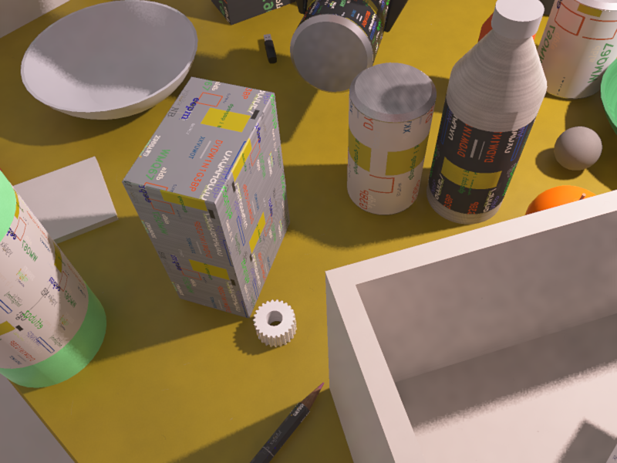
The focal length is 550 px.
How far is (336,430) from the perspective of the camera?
394 mm

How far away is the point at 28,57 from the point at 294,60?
300 mm

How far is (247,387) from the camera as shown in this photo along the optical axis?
415mm

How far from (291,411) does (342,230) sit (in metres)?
0.168

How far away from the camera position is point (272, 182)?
1.380ft

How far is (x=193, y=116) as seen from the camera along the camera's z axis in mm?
365

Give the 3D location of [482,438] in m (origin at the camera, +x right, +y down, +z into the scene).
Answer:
(0.121, 0.144, 0.384)

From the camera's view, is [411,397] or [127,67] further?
[127,67]

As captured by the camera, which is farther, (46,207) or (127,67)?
(127,67)

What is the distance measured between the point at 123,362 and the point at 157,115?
276 mm

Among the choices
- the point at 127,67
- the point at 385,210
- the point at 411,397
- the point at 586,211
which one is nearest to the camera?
the point at 586,211

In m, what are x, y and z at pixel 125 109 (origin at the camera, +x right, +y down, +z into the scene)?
(-0.178, -0.118, 0.535)

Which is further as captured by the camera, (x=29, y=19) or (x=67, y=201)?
(x=29, y=19)

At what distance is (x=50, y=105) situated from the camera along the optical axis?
535mm

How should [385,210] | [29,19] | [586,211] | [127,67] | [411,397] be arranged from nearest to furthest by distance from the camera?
[586,211]
[411,397]
[385,210]
[127,67]
[29,19]

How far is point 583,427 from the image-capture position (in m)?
0.385

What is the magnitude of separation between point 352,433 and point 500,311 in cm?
12.1

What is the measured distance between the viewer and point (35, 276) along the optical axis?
0.346 m

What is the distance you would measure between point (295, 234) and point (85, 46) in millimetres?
353

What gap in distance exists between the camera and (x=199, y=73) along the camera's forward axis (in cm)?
62.5

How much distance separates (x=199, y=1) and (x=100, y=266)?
397mm

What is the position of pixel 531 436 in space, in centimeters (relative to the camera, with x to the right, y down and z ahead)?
(15.5, 14.2, 38.4)

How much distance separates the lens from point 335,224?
0.497 m
